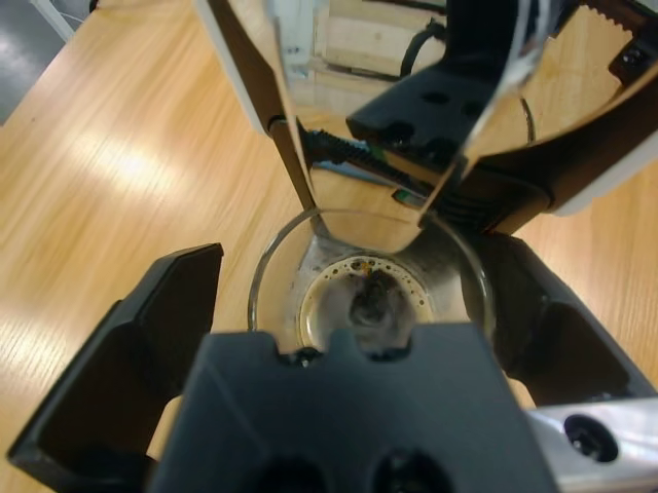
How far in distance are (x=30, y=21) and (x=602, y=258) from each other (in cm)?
253.1

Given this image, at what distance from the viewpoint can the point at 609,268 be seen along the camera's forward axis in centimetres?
19.4

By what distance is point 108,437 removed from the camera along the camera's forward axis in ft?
0.213

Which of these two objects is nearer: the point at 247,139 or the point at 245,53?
the point at 245,53

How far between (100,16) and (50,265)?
0.262 metres

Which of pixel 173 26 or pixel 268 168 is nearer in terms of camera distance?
pixel 268 168

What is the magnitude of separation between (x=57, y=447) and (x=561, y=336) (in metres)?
0.108

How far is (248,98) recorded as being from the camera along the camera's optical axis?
87mm

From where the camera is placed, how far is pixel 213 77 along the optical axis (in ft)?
0.851

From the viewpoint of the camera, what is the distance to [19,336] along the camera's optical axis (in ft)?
0.674

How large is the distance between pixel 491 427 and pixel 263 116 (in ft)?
0.310

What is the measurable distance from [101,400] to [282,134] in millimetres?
83

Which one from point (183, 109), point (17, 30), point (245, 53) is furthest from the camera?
point (17, 30)

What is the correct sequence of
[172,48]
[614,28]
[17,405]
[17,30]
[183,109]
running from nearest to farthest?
[614,28] < [17,405] < [183,109] < [172,48] < [17,30]

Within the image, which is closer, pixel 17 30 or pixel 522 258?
pixel 522 258

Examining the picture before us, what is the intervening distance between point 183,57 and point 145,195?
5.43 inches

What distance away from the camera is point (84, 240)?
0.223 metres

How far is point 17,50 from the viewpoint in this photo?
1.406m

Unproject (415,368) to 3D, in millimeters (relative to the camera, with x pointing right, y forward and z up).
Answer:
(13, 50, -17)

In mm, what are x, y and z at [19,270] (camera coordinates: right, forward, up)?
(-234, 220, -3)

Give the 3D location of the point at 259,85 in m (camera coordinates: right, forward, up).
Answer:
(-0.020, 0.080, 0.048)

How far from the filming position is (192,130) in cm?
24.5

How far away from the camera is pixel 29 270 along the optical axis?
0.719 ft
